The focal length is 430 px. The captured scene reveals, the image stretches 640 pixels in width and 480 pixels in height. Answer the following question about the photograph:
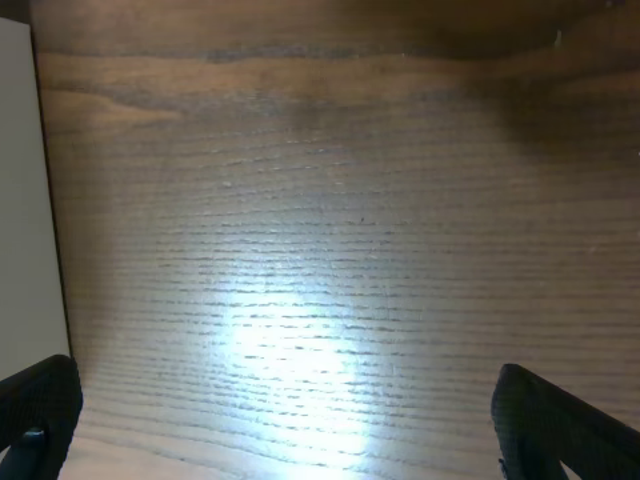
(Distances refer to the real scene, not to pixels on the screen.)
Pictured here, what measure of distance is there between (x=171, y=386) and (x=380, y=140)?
154 millimetres

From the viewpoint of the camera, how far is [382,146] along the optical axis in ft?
0.550

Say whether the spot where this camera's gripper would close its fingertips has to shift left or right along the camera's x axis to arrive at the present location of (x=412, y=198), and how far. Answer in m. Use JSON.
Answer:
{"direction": "right", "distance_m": 0.045}

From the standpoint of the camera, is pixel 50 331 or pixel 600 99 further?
pixel 50 331

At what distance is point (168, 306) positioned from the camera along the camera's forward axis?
199 millimetres

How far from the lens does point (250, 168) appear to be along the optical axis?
177 mm

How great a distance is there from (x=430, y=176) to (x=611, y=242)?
0.226ft

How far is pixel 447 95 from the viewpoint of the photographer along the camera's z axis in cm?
16.0

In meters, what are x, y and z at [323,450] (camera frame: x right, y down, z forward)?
(0.001, 0.101, 0.209)

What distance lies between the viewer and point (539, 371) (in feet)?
0.604

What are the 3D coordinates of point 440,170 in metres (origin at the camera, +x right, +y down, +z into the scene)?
(0.045, -0.026, 0.167)

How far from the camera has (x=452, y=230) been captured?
6.81 inches

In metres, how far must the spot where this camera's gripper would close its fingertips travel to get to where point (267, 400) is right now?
0.120

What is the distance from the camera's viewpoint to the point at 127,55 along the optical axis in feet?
0.558

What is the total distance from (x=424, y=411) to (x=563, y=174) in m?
0.113

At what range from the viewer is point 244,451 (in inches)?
8.50

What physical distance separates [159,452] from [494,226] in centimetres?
20.0

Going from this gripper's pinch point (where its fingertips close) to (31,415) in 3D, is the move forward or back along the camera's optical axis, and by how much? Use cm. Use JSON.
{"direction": "back", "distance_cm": 2.3}

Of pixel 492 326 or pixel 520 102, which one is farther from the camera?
pixel 492 326

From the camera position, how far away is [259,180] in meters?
0.177

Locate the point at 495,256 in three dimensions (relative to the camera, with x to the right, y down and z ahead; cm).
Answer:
(6.7, 0.6, 17.4)

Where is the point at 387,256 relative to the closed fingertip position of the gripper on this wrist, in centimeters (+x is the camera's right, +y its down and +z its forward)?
(3.6, -2.8, 8.5)

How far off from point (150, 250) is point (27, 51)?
10.1 centimetres

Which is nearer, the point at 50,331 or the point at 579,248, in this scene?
the point at 579,248

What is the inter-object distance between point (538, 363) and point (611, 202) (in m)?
0.068
